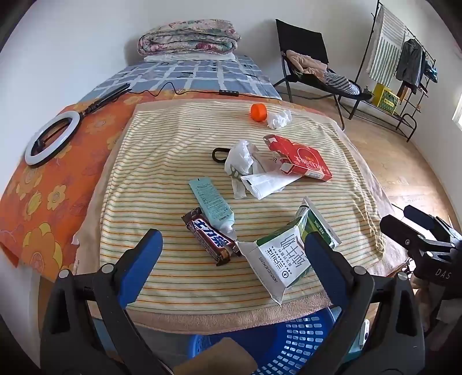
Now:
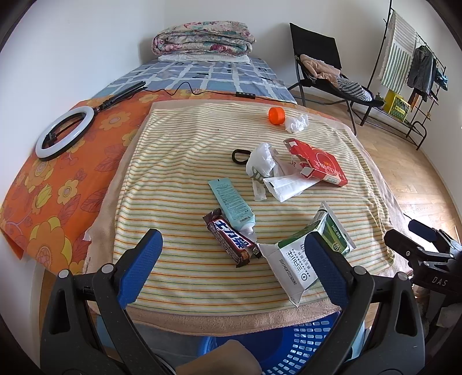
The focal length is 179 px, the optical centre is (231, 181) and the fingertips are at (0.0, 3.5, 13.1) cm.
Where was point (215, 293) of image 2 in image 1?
[198, 292]
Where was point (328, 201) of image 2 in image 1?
[312, 197]
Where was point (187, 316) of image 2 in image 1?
[172, 315]
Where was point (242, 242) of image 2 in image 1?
[221, 240]
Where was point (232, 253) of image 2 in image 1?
[211, 251]
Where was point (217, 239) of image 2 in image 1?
[197, 239]
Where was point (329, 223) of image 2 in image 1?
[311, 218]
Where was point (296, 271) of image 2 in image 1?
[277, 268]
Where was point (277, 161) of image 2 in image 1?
[256, 158]
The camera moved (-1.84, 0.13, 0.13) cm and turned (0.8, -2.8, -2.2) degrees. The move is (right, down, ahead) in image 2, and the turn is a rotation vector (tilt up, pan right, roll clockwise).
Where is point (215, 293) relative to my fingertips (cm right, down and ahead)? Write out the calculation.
Same point in image 1: (198, 292)
Lens distortion: too large to triangulate
Depth by eye ≈ 18.3 cm
Right of the camera ≈ -1.9 cm
Down from the camera ≈ 13.4 cm
From the fingertips = (right, down, depth) - fingertips = (-1.9, 13.4, 18.3) - (0.0, 3.5, 13.1) = (-1.9, 9.9, 5.2) cm
Would closing now pinch that exact spot? no
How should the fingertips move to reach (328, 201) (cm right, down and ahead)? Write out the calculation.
Same point in image 1: (312, 197)
Lens distortion: too large to triangulate
Depth by eye ≈ 29.3 cm
Right of the camera ≈ 17.9 cm
Down from the camera ≈ 3.7 cm
From the fingertips = (right, down, depth) - fingertips = (17.9, 3.7, 29.3) - (0.0, 3.5, 13.1) = (17.9, 0.2, 16.2) cm
Would closing now pinch that exact spot? no
